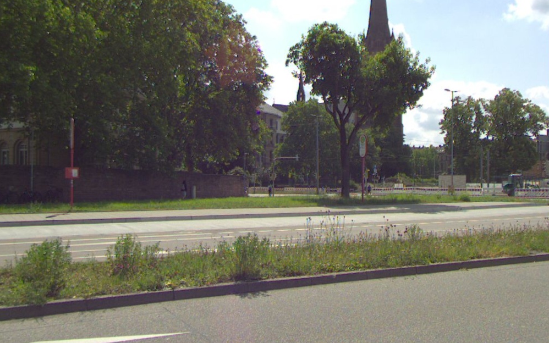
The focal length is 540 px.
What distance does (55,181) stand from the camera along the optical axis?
3487cm

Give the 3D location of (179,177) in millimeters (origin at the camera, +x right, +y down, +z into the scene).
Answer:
(-8343, 520, 46794)

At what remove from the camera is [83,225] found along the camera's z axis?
16815 mm

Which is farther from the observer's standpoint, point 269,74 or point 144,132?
point 269,74

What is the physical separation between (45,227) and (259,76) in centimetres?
3154

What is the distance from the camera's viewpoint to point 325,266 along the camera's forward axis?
311 inches

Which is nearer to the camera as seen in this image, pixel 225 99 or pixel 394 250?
pixel 394 250

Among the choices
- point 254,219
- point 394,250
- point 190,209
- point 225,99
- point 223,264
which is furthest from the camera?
point 225,99

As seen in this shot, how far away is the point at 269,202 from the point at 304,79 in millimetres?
11156

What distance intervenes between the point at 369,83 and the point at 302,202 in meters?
10.0

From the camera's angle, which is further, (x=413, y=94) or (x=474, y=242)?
(x=413, y=94)

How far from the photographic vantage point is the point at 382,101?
108ft

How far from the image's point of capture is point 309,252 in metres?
8.57

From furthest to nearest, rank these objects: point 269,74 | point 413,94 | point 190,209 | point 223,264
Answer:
point 269,74
point 413,94
point 190,209
point 223,264

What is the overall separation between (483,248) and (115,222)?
12089 millimetres

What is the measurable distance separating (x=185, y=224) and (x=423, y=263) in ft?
34.2

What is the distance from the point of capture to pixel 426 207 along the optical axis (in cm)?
2672

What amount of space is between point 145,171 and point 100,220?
80.4 ft

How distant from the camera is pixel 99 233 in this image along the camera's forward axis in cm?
1483

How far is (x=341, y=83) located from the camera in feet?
114

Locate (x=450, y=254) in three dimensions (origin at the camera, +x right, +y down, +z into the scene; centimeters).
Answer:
(293, 133, 916)

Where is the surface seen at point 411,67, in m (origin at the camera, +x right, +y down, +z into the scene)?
(8.41, -6.16, 33.81)

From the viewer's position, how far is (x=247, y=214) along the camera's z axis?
21.7m
